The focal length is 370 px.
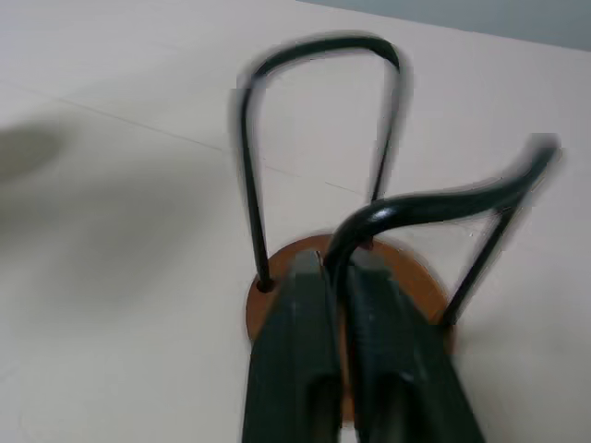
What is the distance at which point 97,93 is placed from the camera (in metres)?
0.360

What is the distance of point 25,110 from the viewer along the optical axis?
33.6cm

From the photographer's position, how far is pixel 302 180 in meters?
0.285

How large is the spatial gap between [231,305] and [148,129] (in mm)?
198

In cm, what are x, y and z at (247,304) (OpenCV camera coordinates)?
(-2.4, 4.4, 19.9)

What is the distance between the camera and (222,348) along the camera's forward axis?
0.628 ft

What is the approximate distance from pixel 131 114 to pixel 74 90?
80mm

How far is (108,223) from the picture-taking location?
24.7 cm

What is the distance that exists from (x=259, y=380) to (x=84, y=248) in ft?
0.698

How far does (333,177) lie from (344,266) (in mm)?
215

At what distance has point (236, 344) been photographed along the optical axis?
0.193 meters

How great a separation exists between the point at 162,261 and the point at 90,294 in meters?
0.044

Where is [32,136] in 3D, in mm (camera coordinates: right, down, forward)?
(-223, -75, 311)

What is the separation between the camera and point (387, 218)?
71 mm

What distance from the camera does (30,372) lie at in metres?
0.177

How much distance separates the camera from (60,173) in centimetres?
28.0

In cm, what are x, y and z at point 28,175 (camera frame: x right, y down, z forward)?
(-20.3, -3.6, 27.8)

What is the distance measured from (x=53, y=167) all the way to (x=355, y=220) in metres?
0.293
